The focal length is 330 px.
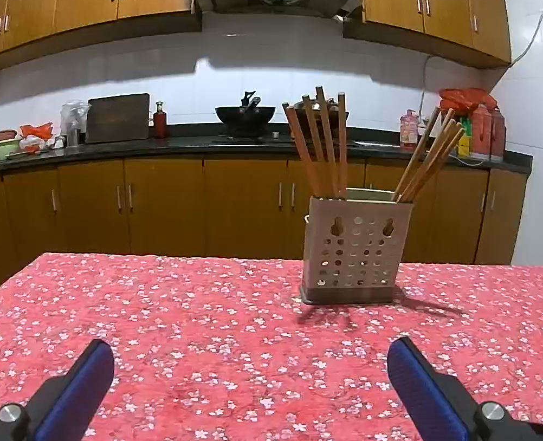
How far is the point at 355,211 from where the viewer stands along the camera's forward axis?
39.0 centimetres

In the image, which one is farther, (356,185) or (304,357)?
(356,185)

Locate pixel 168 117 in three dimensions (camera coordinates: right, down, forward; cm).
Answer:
(-62.4, -64.3, 191.9)

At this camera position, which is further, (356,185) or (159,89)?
(159,89)

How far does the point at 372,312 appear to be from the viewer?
0.410m

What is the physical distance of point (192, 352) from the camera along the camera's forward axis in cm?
31.5

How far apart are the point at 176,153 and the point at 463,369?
139.3 cm

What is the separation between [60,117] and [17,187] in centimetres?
59.8

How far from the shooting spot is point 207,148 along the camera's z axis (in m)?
1.451

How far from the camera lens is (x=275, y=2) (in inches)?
63.33

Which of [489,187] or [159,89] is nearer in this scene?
[489,187]

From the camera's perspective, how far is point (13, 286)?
402 millimetres

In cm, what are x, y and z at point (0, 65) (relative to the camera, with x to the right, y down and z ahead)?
(-185.0, -115.3, 156.2)

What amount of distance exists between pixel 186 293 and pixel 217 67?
5.857ft

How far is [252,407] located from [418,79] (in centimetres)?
231.6

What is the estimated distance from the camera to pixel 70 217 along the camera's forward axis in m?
1.457

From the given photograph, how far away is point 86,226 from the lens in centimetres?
148.2
